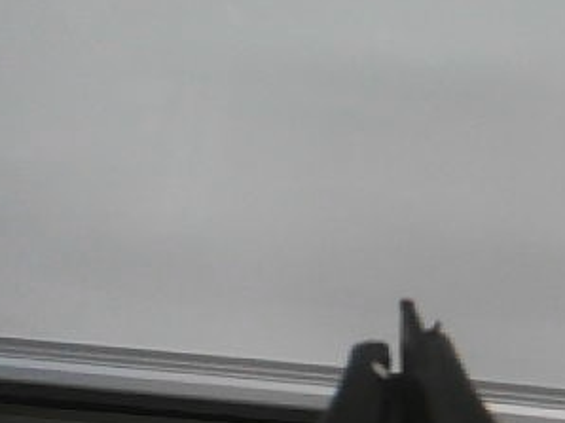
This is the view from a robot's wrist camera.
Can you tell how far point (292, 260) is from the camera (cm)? 36.3
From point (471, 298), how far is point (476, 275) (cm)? 0.9
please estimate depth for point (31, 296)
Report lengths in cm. 39.6
